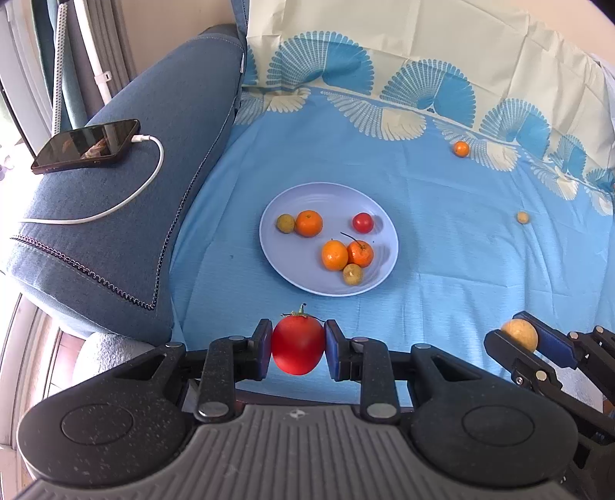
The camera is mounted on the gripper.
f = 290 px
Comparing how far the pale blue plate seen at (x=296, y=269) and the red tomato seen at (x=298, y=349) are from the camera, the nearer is the red tomato.
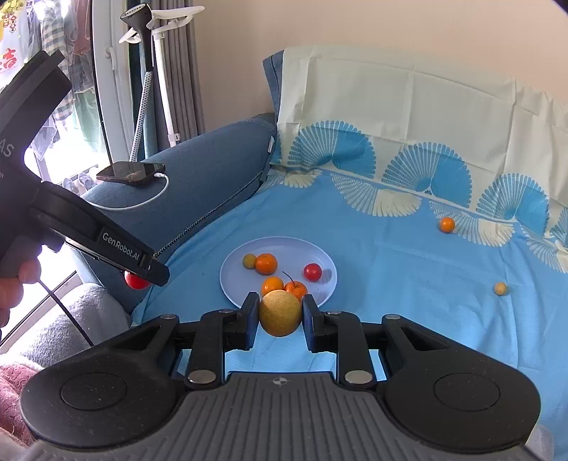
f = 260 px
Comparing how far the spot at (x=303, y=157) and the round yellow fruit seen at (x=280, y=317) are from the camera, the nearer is the round yellow fruit seen at (x=280, y=317).
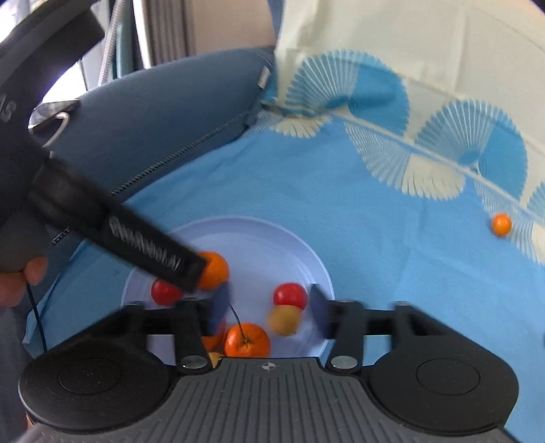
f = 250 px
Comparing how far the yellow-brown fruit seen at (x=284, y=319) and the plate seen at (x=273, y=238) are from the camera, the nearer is the yellow-brown fruit.
